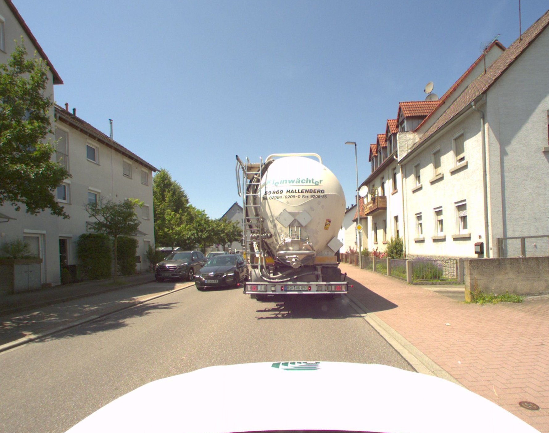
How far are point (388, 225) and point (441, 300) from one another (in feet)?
51.1

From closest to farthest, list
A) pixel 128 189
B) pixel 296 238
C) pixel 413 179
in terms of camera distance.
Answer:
pixel 296 238
pixel 413 179
pixel 128 189

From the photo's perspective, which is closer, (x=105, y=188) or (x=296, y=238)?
(x=296, y=238)

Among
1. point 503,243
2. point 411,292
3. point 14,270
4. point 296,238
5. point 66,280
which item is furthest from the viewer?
point 66,280

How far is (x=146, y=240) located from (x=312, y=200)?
810 inches

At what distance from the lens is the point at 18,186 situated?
31.9 ft

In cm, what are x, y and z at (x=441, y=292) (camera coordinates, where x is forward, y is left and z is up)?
(881, -523, -232)

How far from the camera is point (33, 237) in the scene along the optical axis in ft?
45.6

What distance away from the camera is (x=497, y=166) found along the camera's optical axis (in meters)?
10.7

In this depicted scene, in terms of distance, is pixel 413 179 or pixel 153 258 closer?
pixel 413 179

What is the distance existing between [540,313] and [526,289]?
1.84 metres

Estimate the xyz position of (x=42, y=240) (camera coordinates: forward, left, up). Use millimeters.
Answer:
(13907, 10268, -1121)

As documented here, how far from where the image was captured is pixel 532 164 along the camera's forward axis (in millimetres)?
10560

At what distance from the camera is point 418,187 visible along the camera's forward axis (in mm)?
16894

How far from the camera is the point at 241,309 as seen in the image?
649cm

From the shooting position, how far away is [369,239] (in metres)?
28.9

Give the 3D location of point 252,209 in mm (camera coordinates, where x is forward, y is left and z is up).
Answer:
(7150, 488, 142)

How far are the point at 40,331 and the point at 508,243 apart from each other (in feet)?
46.0

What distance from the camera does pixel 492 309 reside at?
19.4 ft

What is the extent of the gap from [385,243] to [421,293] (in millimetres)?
15370

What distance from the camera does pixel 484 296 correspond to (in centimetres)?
679

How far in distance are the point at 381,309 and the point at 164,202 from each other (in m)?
45.0

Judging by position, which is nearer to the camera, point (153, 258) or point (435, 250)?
point (435, 250)
